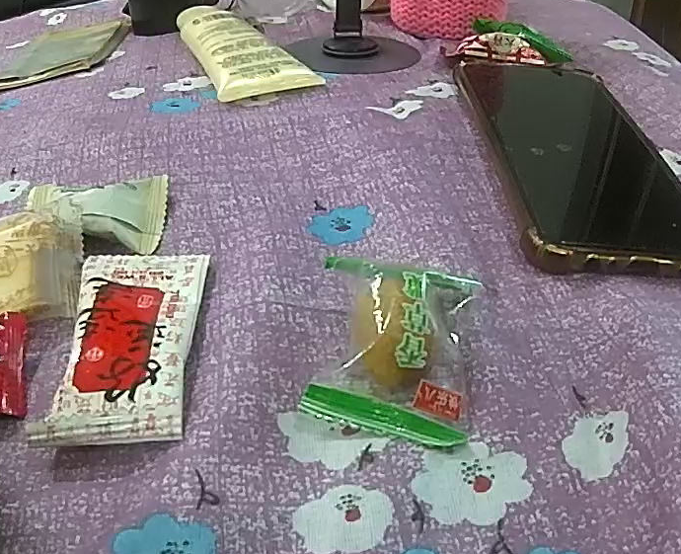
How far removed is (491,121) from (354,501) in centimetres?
18.1

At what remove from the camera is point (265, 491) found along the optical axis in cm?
12.4

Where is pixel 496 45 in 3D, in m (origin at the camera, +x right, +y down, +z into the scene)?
(0.084, -0.133, 0.314)

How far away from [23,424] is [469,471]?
4.51 inches

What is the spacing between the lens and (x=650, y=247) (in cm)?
18.4

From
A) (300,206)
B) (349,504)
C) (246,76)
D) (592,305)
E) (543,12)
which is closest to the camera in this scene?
(349,504)

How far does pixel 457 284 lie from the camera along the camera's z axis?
159 millimetres

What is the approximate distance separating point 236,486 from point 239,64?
0.785ft

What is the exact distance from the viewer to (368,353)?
0.468ft

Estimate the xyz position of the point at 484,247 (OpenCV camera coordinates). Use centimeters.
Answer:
(4.6, -1.1, 19.5)

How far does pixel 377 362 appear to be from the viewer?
0.462 feet

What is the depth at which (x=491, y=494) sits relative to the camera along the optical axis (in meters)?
0.124

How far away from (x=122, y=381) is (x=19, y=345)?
4.4 centimetres

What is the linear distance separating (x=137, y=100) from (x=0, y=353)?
0.200 m

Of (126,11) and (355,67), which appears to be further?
(126,11)

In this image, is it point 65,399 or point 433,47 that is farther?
point 433,47

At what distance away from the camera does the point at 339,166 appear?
23.4 cm

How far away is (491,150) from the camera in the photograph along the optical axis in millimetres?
235

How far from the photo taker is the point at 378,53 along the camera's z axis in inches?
13.93

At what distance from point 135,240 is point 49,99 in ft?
0.641

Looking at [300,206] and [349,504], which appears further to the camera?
[300,206]

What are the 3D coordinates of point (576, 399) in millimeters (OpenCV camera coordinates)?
(60, 29, 144)

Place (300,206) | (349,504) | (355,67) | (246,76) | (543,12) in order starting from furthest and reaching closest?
(543,12) → (355,67) → (246,76) → (300,206) → (349,504)
